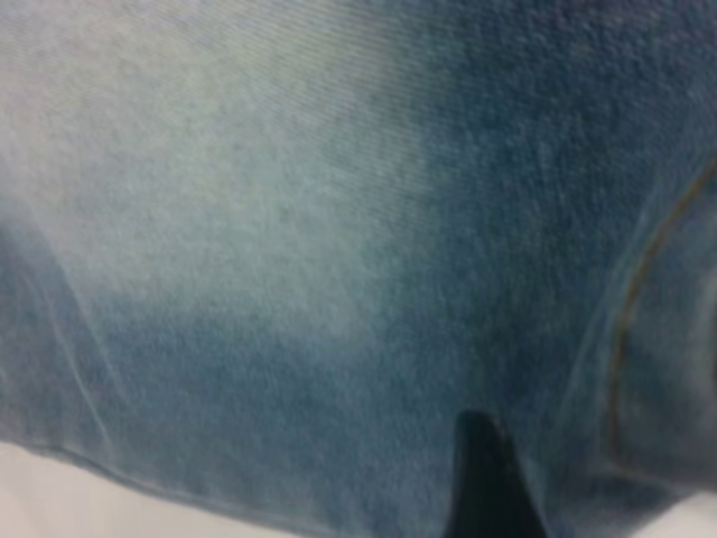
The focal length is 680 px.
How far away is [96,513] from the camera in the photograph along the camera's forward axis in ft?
0.89

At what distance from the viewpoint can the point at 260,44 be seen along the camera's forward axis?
142mm

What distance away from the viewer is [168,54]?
15.5 centimetres

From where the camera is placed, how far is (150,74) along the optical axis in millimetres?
161

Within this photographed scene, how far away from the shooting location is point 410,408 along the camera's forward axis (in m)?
0.17
